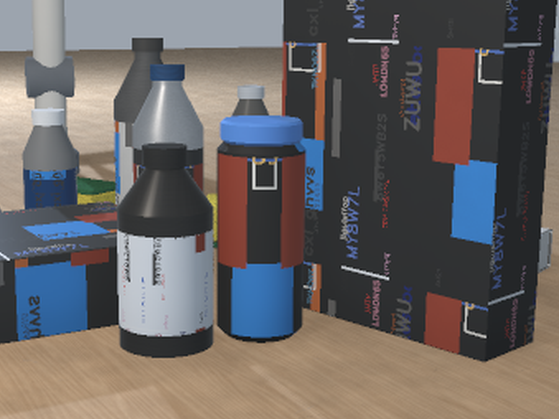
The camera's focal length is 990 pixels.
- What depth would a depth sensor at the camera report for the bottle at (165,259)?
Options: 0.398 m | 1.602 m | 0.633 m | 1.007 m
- 0.633 m
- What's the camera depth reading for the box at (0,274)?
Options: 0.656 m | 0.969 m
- 0.656 m
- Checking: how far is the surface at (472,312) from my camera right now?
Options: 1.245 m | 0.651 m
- 0.651 m
